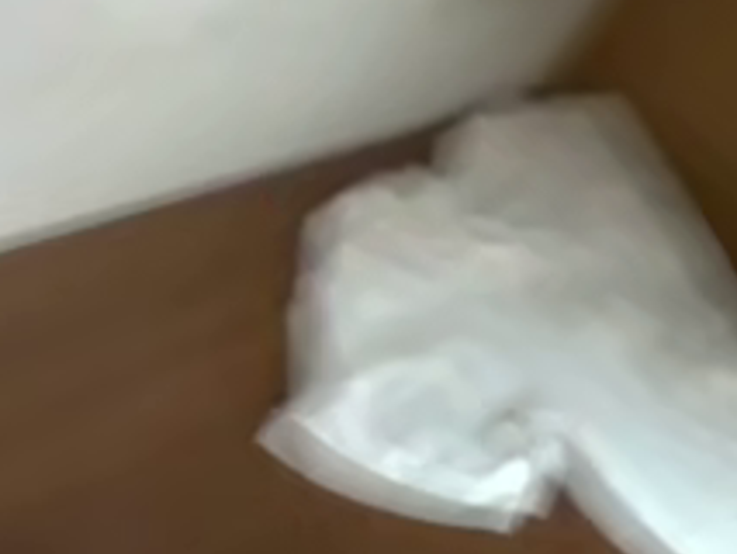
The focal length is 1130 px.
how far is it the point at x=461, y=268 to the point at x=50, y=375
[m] Best guess: 0.312 metres.
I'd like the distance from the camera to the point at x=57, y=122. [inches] It's 24.4 inches away.
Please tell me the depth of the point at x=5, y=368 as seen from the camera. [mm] 608 millimetres, roughly.
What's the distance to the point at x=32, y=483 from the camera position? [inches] Its depth is about 22.3 inches.
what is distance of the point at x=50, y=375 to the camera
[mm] Close to 615 millimetres.
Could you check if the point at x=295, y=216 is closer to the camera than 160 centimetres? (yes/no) Yes
